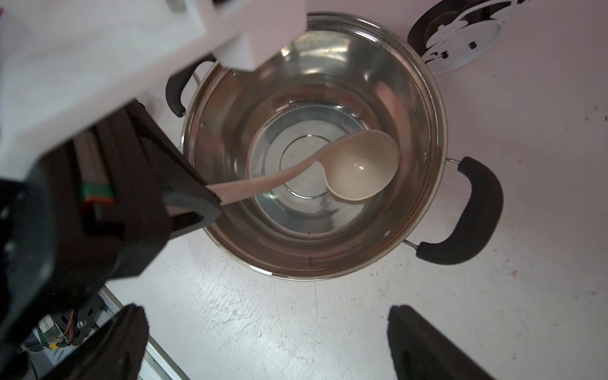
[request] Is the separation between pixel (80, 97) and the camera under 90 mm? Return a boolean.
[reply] True
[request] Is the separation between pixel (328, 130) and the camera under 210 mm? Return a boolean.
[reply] False
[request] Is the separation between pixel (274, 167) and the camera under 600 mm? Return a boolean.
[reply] True
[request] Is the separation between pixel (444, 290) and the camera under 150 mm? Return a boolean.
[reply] False
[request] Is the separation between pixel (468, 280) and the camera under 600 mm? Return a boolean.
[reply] True
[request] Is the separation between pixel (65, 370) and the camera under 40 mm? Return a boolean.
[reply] False
